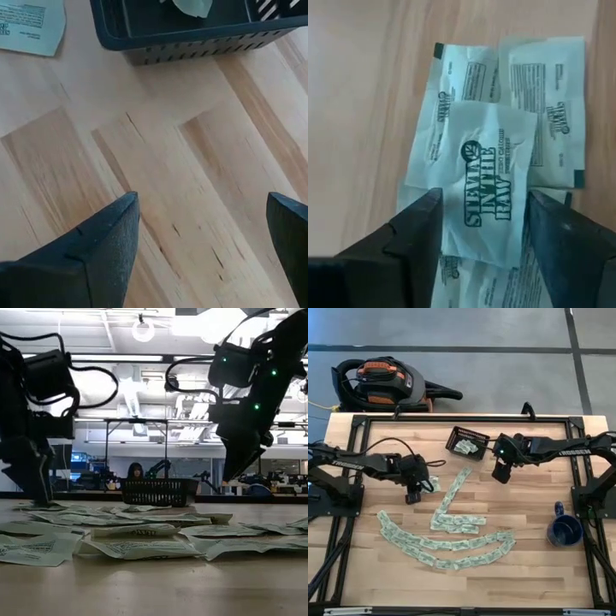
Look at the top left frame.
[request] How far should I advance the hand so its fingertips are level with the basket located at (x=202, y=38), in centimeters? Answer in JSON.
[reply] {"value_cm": 3.8}
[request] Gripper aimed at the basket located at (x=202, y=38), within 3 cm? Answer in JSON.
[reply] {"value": false}
